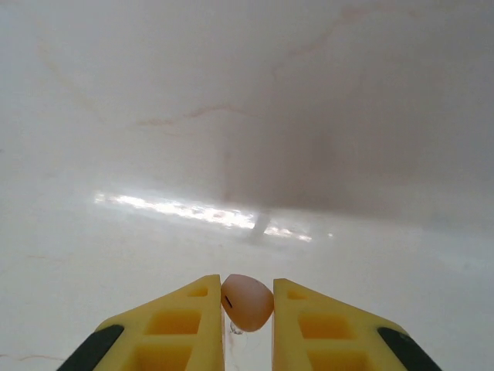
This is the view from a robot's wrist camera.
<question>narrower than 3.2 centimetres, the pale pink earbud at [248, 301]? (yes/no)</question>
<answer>yes</answer>
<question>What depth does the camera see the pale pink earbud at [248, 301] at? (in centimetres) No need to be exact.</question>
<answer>8 centimetres</answer>
